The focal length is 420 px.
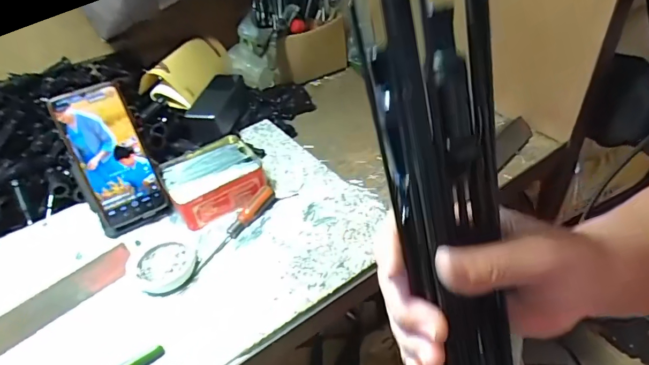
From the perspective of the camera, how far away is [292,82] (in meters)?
0.869

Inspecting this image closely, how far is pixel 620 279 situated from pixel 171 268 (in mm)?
427

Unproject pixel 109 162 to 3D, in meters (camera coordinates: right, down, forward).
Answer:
(-0.268, -0.025, 0.526)

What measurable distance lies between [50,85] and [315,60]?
1.486ft

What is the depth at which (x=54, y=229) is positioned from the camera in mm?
583

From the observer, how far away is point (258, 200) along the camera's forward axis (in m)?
0.543

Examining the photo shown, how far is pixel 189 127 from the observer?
2.128 ft

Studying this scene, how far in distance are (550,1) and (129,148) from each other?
1.814 ft

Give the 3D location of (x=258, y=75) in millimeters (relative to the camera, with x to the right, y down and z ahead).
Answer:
(-119, -195, 769)

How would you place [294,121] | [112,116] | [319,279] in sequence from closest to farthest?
[319,279] → [112,116] → [294,121]

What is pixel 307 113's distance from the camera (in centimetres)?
75.8

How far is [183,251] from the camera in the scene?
50.4 cm

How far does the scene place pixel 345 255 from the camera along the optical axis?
486mm

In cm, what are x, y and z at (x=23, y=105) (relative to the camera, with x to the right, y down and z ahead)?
(-45.6, -11.6, 64.0)

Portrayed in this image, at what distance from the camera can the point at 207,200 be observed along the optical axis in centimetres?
54.1

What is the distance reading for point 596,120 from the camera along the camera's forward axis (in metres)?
0.599

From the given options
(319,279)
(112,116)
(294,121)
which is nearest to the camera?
(319,279)

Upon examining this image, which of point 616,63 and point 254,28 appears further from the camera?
point 254,28

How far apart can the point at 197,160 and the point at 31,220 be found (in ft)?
0.830

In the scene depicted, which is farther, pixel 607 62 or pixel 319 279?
pixel 607 62

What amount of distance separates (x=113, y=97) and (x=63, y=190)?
0.191 metres

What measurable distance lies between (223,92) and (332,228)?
0.325m

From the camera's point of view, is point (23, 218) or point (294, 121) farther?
point (294, 121)
